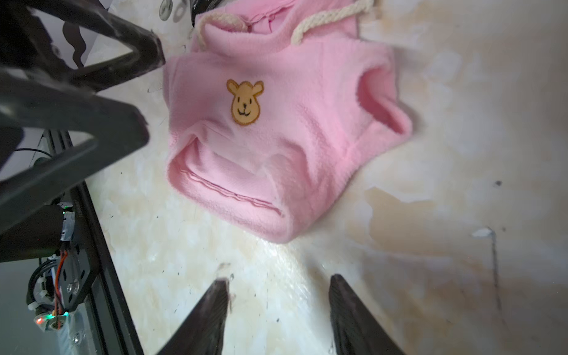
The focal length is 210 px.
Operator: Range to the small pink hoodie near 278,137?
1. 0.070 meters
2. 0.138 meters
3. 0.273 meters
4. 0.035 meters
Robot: 2
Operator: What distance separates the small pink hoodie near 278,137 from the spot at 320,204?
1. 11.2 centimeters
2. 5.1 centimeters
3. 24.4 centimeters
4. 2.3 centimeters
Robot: 2
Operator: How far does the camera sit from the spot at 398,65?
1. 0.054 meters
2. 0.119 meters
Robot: 2
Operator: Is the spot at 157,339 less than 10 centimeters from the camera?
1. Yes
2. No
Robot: 2
